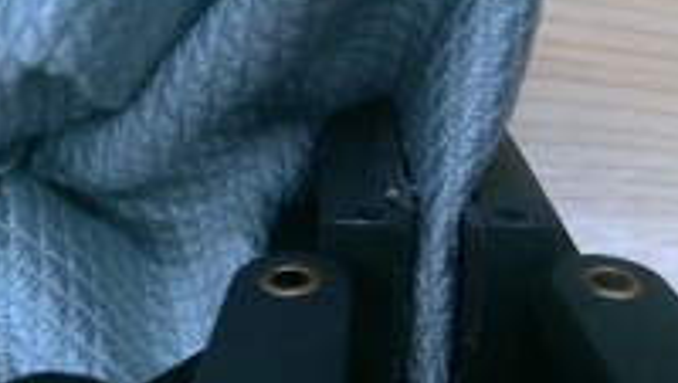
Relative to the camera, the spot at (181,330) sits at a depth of 0.094 m.
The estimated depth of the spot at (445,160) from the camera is 0.085 m.
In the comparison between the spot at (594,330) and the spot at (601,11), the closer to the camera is the spot at (594,330).
